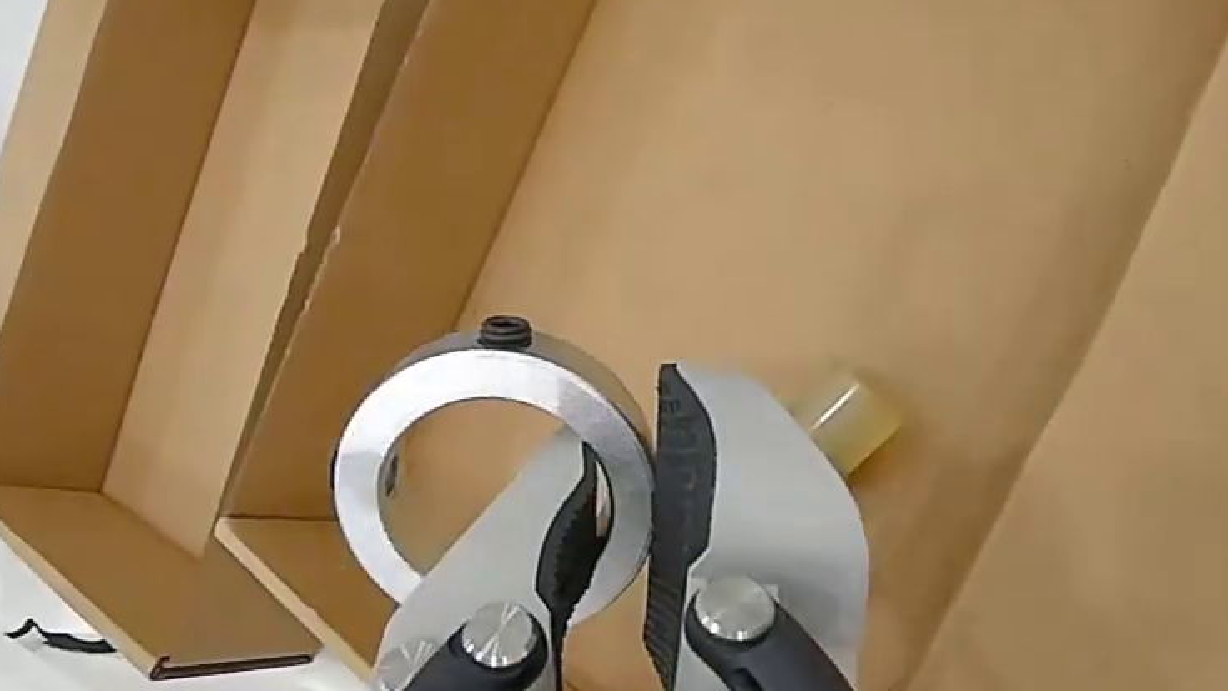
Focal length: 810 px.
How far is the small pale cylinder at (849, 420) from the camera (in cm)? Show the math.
Real size ≈ 2.5 cm
Edge pixels: (819, 384), (877, 453)
Size in pixels = √((877 − 819)² + (453 − 384)²) = 90 px
Depth = focal length × real size / size in pixels = 810 × 2.5 / 90 = 22.5 cm
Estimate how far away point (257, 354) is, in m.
0.381
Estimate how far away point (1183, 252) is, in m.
0.140
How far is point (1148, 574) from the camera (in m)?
0.140
